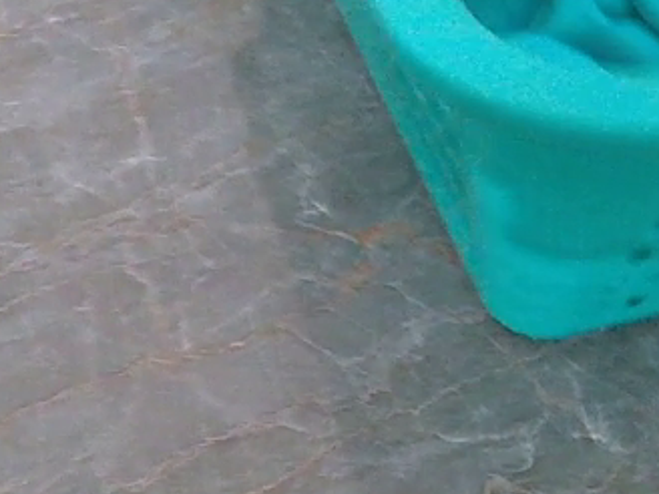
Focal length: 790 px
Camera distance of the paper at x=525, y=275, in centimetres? This photo doesn't show any paper.
